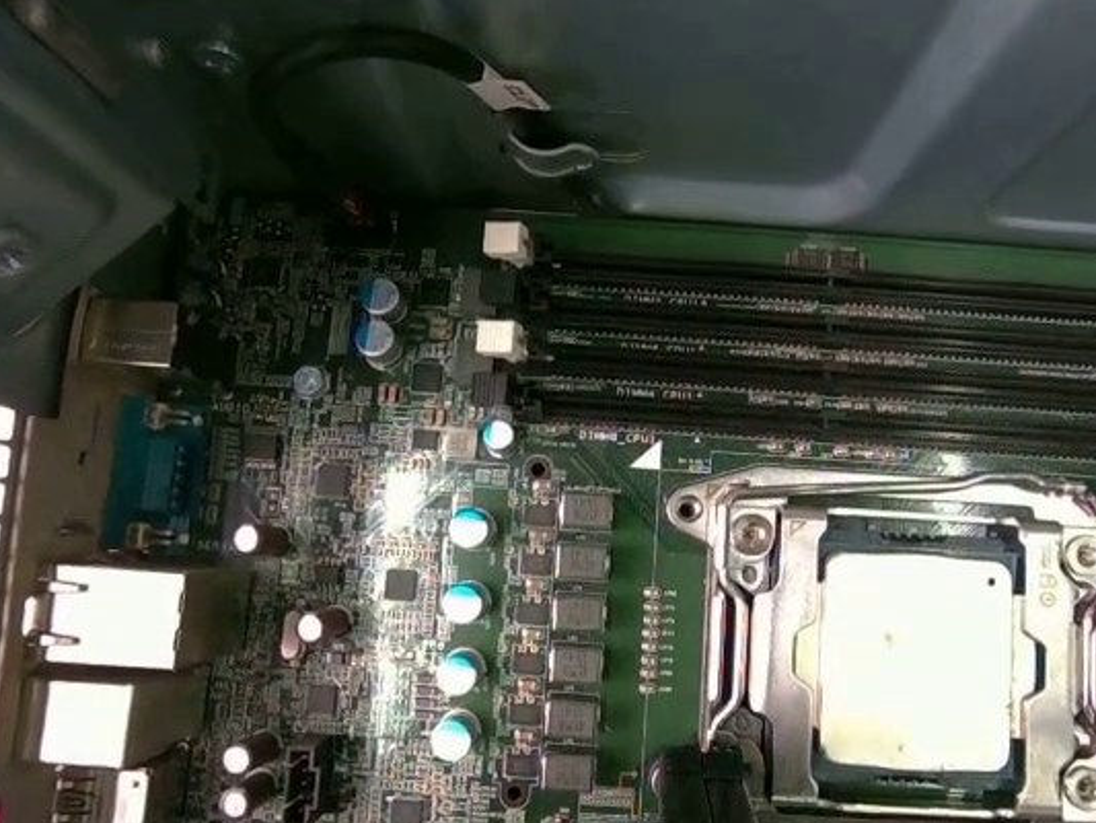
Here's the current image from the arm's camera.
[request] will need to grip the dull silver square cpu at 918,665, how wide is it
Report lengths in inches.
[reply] 1.5 inches
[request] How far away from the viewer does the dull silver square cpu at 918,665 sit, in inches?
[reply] The dull silver square cpu at 918,665 sits about 6.3 inches away.
